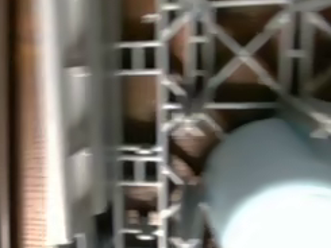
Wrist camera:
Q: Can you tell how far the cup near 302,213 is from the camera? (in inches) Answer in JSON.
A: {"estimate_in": 6.6}
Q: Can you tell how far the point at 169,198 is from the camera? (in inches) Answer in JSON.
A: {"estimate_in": 10.9}
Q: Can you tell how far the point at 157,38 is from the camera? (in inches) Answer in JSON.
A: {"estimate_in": 10.4}
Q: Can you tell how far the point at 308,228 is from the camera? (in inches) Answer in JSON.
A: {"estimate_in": 6.6}
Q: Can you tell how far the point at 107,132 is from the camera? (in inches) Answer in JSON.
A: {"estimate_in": 9.6}
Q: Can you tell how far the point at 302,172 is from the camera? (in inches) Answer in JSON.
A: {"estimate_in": 6.8}
